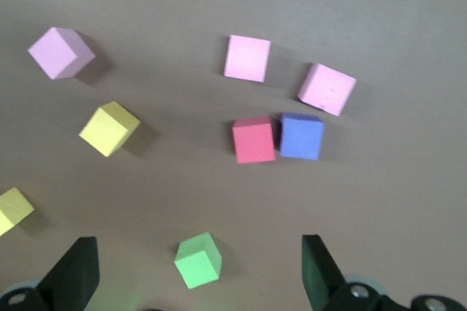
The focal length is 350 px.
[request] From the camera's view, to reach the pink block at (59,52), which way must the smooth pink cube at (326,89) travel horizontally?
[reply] Left
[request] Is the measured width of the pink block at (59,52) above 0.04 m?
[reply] Yes
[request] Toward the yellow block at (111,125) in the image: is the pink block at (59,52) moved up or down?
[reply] Down
